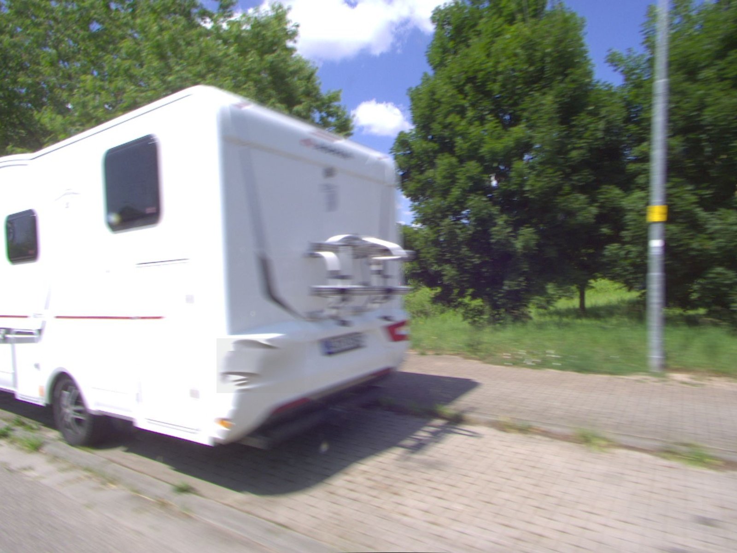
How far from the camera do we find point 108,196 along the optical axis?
3.75 metres

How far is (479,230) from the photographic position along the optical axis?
1167 centimetres

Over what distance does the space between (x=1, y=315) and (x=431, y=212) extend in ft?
30.9

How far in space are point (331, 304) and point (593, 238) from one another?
1124 centimetres

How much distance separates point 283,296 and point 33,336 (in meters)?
2.92

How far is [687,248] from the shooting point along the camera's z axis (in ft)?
31.9

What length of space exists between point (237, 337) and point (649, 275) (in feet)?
35.7

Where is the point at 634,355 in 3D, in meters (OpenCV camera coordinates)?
(3.89, 1.10, 6.38)

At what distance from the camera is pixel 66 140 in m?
4.09

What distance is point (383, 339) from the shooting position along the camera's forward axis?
4.30 m

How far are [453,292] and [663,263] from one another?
623 centimetres

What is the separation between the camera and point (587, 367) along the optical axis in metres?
6.06

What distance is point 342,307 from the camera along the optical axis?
3.43 m

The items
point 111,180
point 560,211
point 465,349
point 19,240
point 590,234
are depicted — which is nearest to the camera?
point 111,180

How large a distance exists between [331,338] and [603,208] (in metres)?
10.2

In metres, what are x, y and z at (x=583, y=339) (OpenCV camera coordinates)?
(3.65, 1.02, 7.47)

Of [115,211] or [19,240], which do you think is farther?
[19,240]

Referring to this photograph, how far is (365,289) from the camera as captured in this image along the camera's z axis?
3.76 meters

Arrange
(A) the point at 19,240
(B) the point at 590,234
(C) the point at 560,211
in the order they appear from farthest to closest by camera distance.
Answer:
1. (B) the point at 590,234
2. (C) the point at 560,211
3. (A) the point at 19,240

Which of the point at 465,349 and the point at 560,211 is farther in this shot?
the point at 560,211

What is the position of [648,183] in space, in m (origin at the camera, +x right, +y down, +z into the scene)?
(6.85, -2.18, 10.74)

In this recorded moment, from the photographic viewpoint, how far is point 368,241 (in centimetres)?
385

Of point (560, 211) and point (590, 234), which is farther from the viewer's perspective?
point (590, 234)
